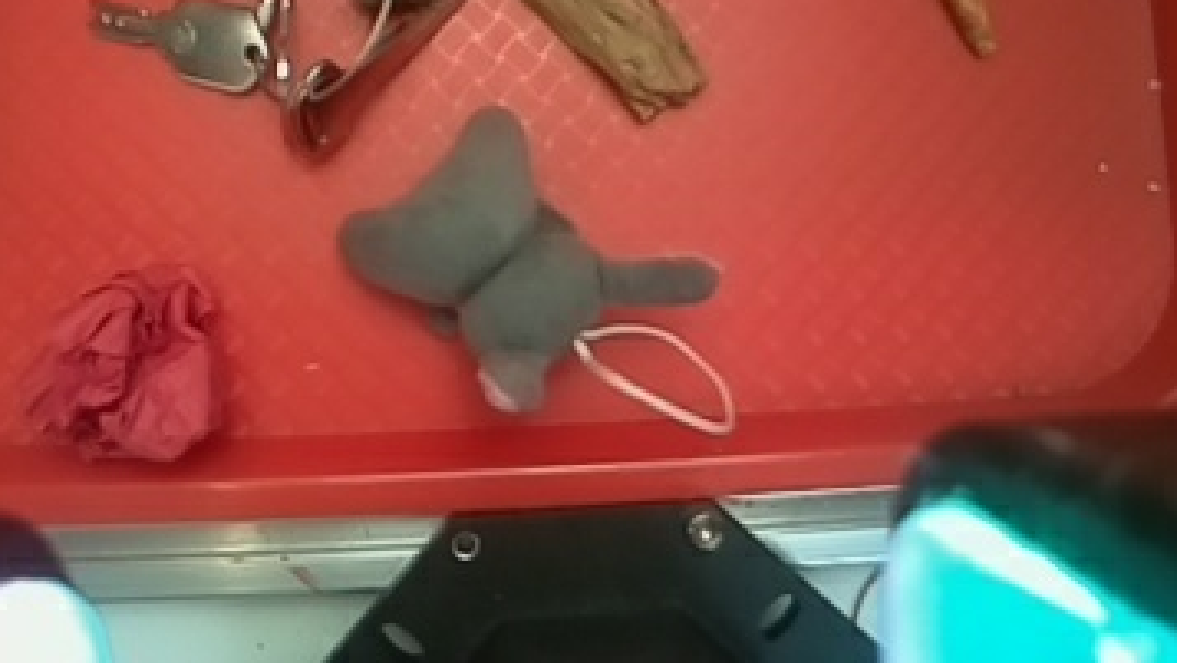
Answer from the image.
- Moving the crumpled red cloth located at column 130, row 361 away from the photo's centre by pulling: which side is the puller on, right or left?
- left
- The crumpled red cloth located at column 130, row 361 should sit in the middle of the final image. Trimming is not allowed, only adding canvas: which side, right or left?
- left
